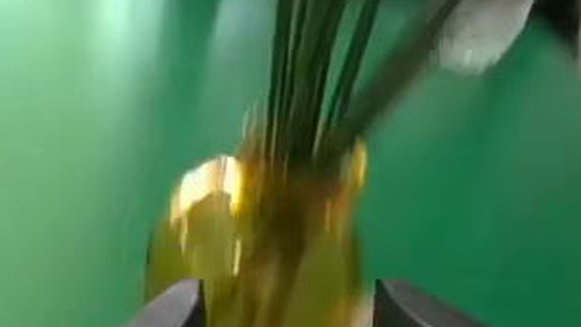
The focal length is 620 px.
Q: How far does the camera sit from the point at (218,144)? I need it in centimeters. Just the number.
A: 35.6
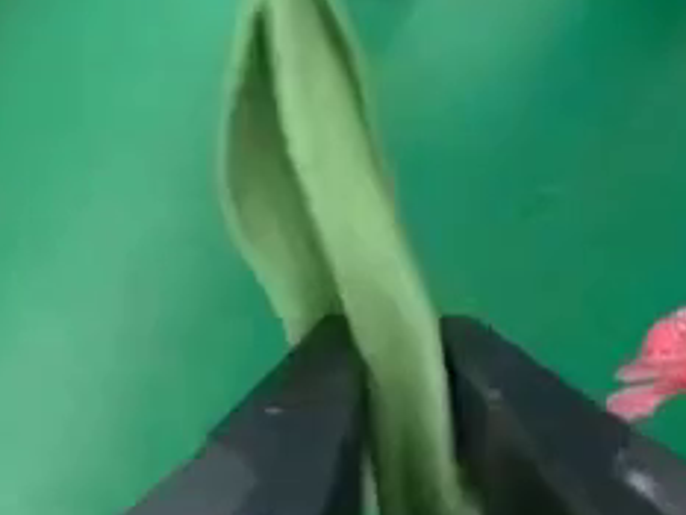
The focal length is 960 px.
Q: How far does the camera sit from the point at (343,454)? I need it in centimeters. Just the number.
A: 7.4
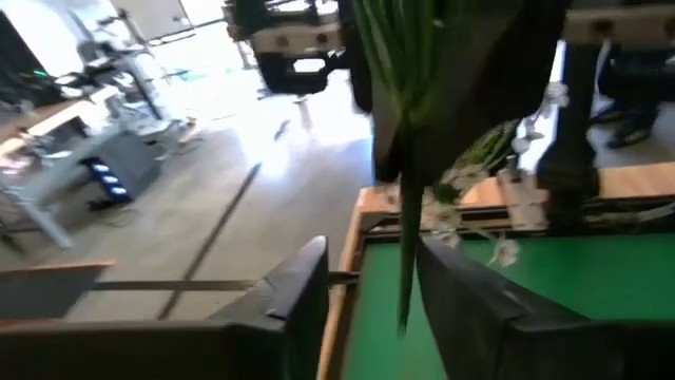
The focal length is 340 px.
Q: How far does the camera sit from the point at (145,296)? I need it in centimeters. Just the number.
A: 201.3
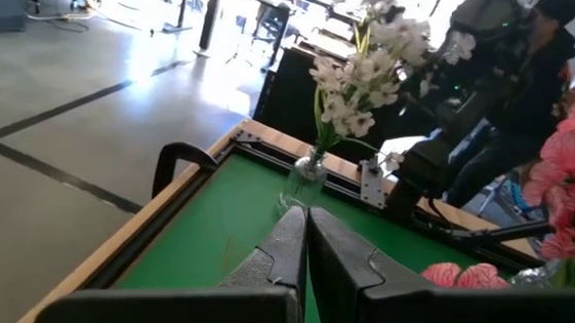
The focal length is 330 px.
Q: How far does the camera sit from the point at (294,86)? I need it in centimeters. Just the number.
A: 183.7
